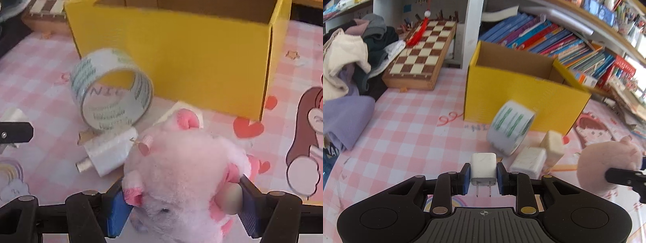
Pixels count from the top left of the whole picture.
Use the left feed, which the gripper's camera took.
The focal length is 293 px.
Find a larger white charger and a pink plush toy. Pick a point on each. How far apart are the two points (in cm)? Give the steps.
Larger white charger: pixel (108, 152), depth ~ 25.7 cm
Pink plush toy: pixel (188, 167), depth ~ 10.9 cm
Difference across the image ~ 7.1 cm
Depth difference = 25.7 - 10.9 = 14.8 cm
Distance = sqrt(difference across the image**2 + depth difference**2) = sqrt(7.1**2 + 14.8**2) = 16.4 cm
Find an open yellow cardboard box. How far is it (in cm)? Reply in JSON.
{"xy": [192, 46], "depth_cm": 27.8}
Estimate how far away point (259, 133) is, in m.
0.30
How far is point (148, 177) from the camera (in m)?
0.11
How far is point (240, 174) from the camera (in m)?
0.12
